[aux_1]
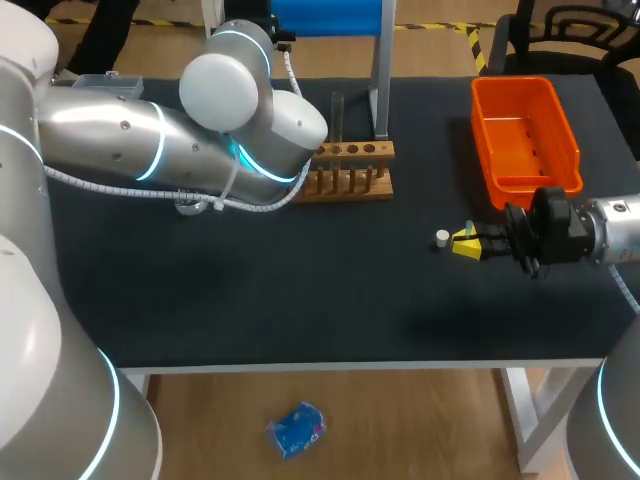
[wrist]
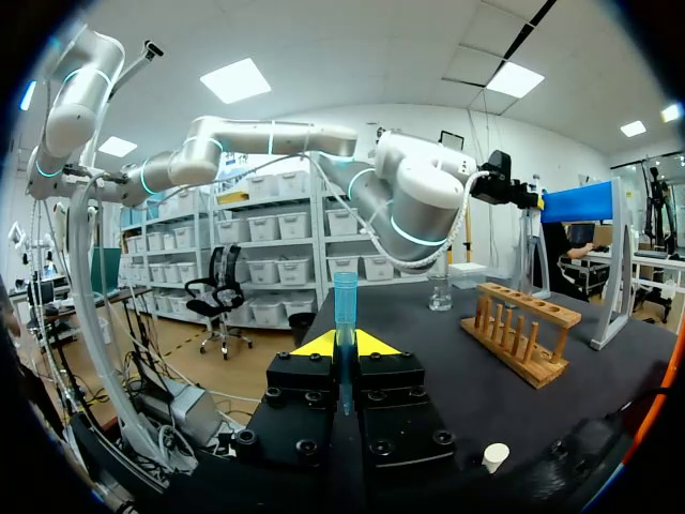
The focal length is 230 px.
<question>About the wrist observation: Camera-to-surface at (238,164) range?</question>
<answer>approx. 256 cm</answer>
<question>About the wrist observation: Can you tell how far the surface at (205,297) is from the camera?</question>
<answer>approx. 171 cm</answer>
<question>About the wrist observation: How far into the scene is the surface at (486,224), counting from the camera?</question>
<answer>approx. 235 cm</answer>
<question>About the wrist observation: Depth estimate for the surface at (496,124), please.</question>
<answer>approx. 231 cm</answer>
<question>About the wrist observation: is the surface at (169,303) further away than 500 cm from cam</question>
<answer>no</answer>
